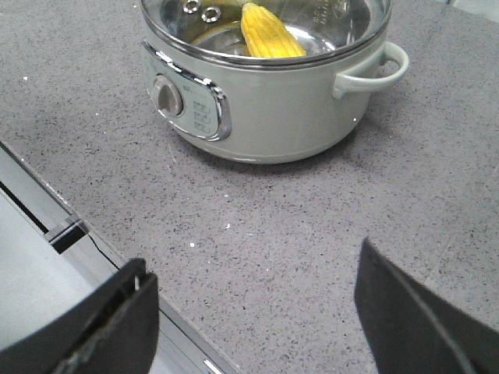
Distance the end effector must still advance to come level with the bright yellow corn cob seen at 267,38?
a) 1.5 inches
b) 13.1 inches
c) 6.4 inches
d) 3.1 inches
b
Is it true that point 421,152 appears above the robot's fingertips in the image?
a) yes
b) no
a
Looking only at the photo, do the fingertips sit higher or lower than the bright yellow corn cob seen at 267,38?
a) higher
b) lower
b
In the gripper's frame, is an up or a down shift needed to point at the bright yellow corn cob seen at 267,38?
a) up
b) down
a
